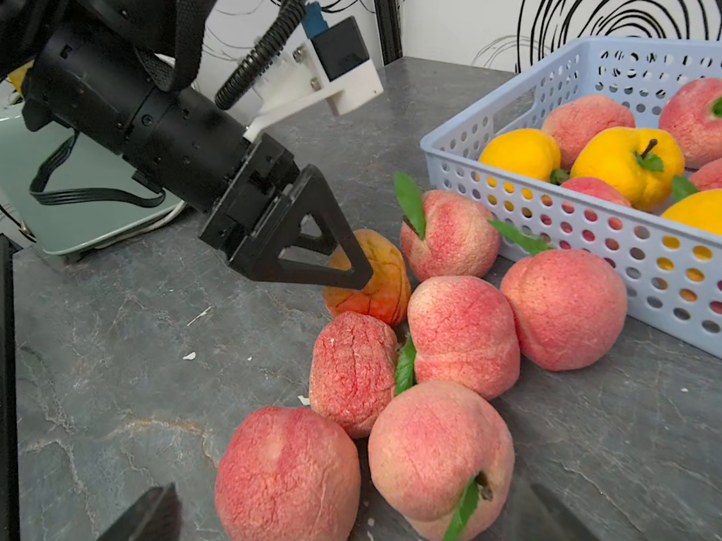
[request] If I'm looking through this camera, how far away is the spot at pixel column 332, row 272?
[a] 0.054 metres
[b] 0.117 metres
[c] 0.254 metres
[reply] c
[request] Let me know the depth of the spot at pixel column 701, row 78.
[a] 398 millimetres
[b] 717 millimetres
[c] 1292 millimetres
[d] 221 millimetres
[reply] a
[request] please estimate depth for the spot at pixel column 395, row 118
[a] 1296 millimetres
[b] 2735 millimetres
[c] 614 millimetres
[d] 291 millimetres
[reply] c
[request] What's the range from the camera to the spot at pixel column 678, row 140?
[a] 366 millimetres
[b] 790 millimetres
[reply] a
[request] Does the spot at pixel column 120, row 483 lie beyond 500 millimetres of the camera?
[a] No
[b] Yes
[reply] a
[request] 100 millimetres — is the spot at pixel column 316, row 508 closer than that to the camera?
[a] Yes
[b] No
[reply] b
